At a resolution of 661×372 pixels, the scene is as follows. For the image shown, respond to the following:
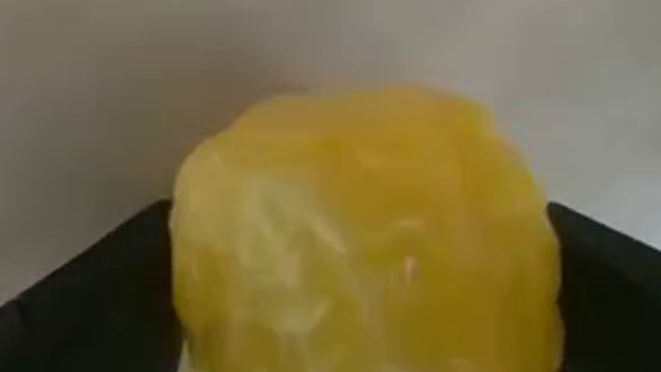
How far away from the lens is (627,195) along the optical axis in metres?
0.137

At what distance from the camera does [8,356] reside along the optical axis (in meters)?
0.064

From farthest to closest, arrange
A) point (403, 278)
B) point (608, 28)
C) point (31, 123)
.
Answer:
point (608, 28)
point (31, 123)
point (403, 278)

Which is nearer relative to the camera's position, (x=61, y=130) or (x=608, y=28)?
(x=61, y=130)

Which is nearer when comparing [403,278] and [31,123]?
[403,278]

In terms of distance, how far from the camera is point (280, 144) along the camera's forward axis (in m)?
0.084

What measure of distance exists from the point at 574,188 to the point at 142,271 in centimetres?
8.0

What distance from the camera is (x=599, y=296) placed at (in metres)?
0.089

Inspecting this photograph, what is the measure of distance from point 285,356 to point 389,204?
19 mm

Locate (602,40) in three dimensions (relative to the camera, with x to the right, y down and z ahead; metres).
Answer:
(0.047, -0.025, 0.129)

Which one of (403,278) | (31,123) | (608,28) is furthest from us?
(608,28)

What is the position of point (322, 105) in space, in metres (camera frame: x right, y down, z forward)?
(-0.001, -0.010, 0.092)

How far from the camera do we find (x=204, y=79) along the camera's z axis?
10.7 cm

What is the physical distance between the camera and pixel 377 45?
0.378 feet

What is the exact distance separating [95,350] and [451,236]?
37mm

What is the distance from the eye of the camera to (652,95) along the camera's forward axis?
13.5 centimetres

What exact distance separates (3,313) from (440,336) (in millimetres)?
43

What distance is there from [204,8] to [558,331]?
0.063 m

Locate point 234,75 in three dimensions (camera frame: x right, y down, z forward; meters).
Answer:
(-0.014, -0.016, 0.109)

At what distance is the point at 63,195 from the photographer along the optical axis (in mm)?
104

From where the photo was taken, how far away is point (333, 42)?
0.371 ft

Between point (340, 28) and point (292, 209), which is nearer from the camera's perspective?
point (292, 209)

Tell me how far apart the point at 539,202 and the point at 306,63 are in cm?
4.0
